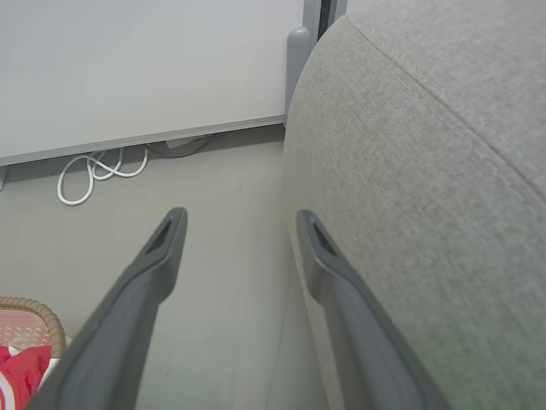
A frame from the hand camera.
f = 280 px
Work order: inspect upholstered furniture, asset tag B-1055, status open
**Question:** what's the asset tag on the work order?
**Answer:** The asset tag is B-1055.

**Question:** How far does the spot at pixel (82, 69) lie from the point of view of this shot, in inches?
**Answer:** around 16.6 inches

**Question:** Tell me the distance from the viewpoint to the surface at (216, 154). In inches, please.
**Answer:** around 24.7 inches

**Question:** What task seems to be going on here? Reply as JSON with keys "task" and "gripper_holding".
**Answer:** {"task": "unclear, possibly moving near a basket with red and white fabric", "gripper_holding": null}

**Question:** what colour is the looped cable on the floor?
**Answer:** White

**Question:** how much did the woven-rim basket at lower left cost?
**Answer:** Can't tell from the photo

